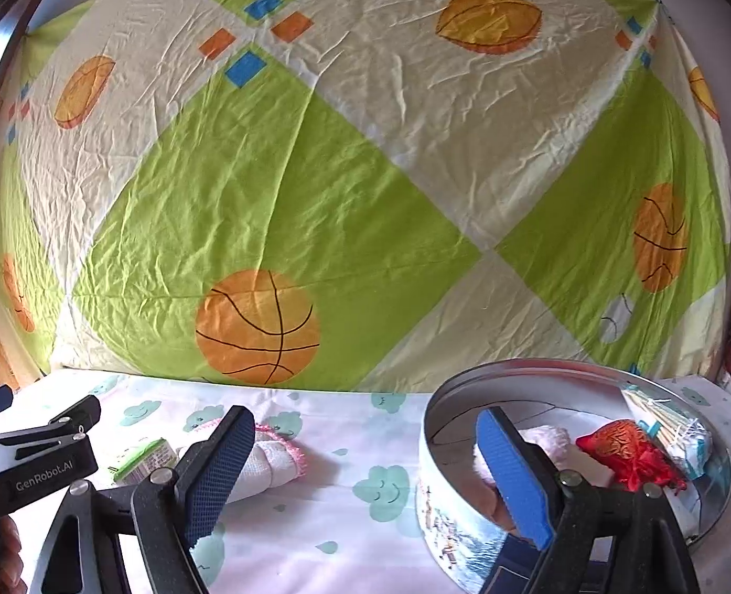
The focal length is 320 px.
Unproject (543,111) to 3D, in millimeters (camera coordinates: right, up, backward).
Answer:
(197, 213, -278)

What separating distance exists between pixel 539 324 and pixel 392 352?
187 mm

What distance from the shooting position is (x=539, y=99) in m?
0.274

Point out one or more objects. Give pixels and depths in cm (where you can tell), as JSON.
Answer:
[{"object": "round cookie tin", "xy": [445, 517], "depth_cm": 14.1}, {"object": "tissue pack", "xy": [143, 460], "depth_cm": 18.4}, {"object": "cloth", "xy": [277, 454], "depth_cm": 23.1}, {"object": "red pouch", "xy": [628, 454]}]

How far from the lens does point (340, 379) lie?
1.235 ft

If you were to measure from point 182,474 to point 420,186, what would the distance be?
0.971 feet

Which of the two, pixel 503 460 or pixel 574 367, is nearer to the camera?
pixel 503 460

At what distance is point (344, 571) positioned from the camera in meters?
0.142

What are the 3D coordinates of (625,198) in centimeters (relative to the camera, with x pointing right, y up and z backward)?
(34.4, 14.0, -31.0)

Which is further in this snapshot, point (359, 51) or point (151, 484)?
point (359, 51)

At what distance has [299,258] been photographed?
0.312m

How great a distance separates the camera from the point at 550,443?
158 mm

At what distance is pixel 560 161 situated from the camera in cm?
28.6

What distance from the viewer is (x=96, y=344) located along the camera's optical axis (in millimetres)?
353

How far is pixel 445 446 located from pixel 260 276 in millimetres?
241

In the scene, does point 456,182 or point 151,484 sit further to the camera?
point 456,182

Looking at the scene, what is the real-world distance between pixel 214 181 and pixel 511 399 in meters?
0.391

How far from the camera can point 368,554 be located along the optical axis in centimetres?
15.7
